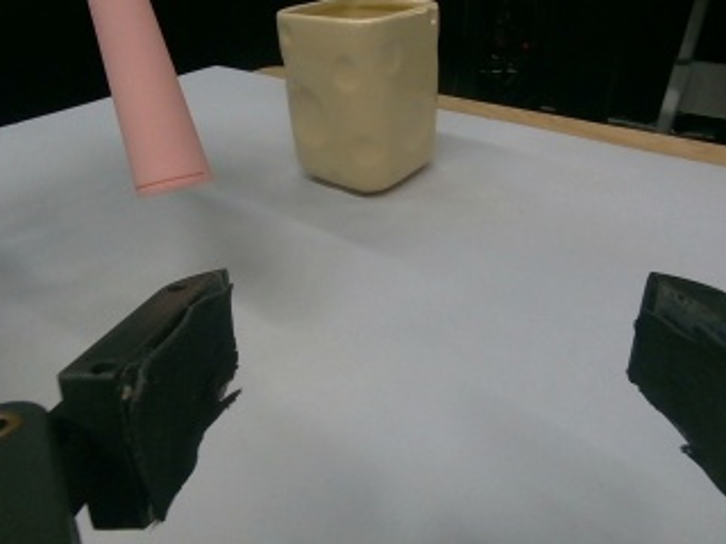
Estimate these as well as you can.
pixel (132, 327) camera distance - 7.4 centimeters.
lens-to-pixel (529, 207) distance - 31.5 centimeters.
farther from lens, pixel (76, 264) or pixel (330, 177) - Pixel (330, 177).
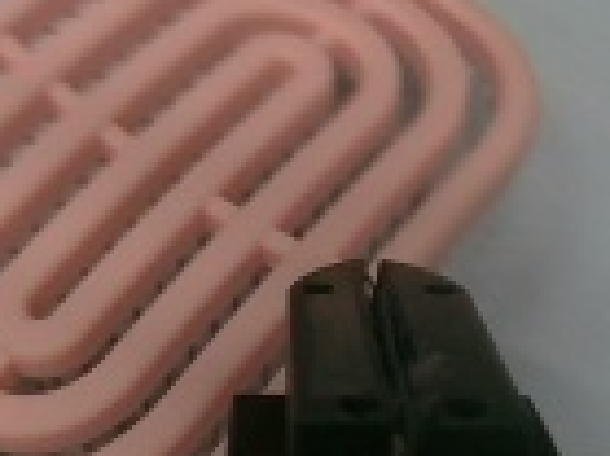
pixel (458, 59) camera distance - 16.0 centimeters.
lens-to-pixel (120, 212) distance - 14.1 centimeters.
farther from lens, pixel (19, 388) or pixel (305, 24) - Pixel (305, 24).
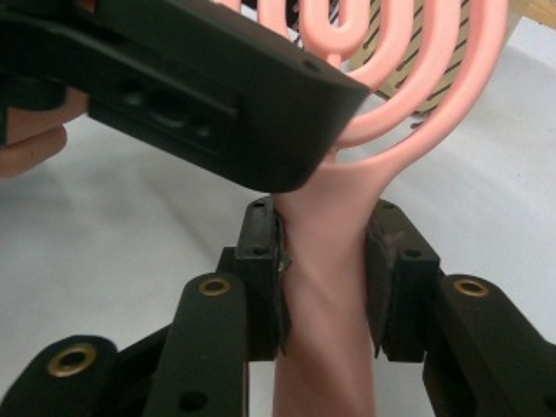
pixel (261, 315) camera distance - 7.3 centimeters.
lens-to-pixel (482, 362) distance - 5.0 centimeters.
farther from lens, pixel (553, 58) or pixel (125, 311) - Pixel (553, 58).
